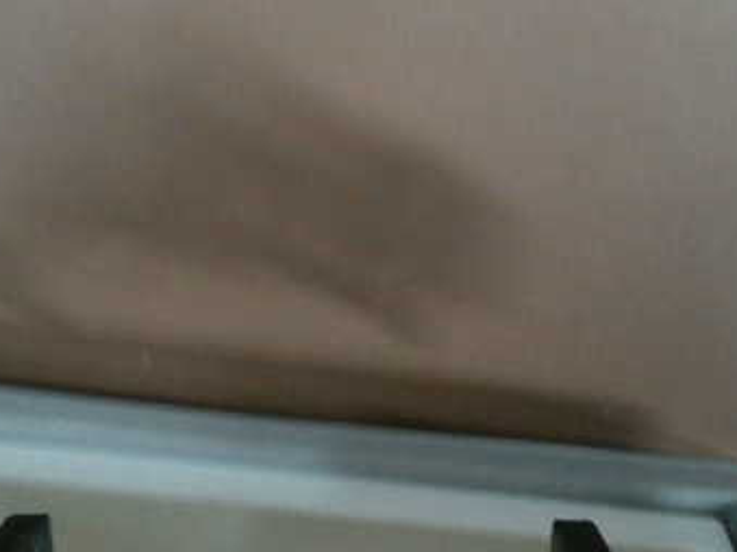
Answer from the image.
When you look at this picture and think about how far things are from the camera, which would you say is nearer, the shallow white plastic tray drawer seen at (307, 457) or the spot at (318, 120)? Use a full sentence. Comparing how far the shallow white plastic tray drawer seen at (307, 457) and the spot at (318, 120) are from the camera, the nearer is the spot at (318, 120).
